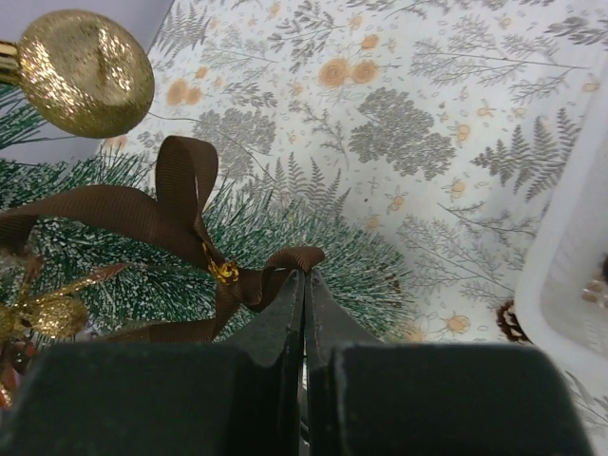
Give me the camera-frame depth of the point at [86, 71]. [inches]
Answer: The distance from the camera to the point at [86, 71] comes out to 4.2 inches.
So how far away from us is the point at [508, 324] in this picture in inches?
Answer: From the viewpoint of this photo, the point at [508, 324] is 12.0 inches away.
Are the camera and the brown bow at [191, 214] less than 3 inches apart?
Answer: Nope
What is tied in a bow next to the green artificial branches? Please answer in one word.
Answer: Ribbon
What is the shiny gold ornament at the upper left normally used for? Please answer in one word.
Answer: Decoration
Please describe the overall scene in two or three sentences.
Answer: A green artificial branch decorated with a brown ribbon bow and shiny gold ornaments occupies the left side of the view. Beneath it is a pale surface printed with grey leaves and orange-toned flowers, and part of a white container is visible at the right. Dark gripper fingers extend into the scene from the bottom edge.
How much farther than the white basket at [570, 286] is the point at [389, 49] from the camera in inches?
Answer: Compared with the white basket at [570, 286], the point at [389, 49] is farther from the lens by 4.9 inches.
